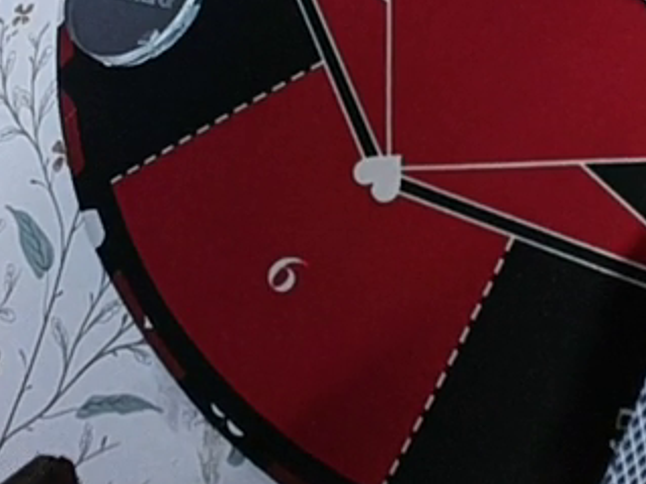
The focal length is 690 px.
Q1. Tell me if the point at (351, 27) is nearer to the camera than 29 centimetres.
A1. Yes.

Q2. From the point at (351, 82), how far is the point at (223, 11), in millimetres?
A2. About 59 millimetres.

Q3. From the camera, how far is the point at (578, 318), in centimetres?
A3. About 19.3 centimetres.

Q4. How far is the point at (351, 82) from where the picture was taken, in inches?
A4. About 8.8 inches.

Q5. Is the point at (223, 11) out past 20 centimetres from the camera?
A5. Yes.

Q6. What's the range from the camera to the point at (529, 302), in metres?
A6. About 0.198 metres.

